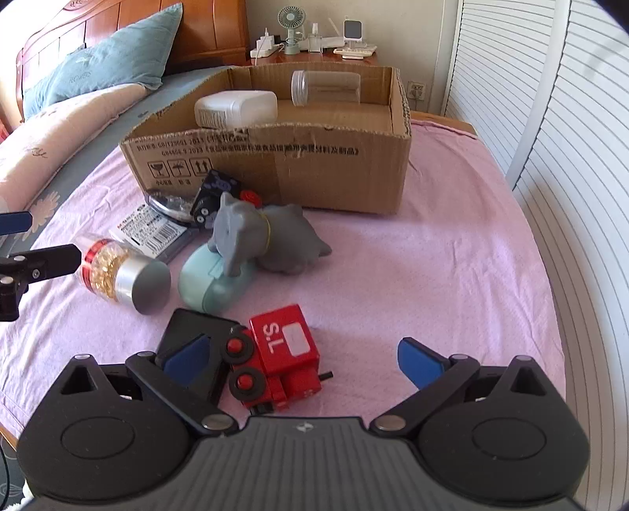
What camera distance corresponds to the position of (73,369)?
0.07 meters

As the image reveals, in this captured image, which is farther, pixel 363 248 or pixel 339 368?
pixel 363 248

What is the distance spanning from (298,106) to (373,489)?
42.2cm

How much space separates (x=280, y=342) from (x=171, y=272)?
11.9 centimetres

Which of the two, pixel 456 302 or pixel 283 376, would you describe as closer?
pixel 283 376

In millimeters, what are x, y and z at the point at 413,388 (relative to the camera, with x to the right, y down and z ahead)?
(64, 70, 154)

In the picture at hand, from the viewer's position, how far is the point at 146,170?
9.26 inches

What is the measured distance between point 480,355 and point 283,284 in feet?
0.47

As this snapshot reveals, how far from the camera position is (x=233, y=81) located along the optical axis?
373 millimetres

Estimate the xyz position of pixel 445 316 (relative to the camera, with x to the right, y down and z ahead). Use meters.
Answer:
(0.096, 0.032, 0.182)

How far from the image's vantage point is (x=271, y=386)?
0.14 metres

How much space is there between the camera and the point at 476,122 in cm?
76.1

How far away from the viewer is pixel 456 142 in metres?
0.32

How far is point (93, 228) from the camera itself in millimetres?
260

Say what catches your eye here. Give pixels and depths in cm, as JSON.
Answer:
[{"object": "black case", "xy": [190, 325], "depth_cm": 17.8}, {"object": "red toy truck", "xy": [277, 368], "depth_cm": 14.0}]

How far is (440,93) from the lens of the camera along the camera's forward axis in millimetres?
1045

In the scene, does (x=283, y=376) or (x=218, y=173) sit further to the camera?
(x=218, y=173)

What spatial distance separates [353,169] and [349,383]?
0.14 meters
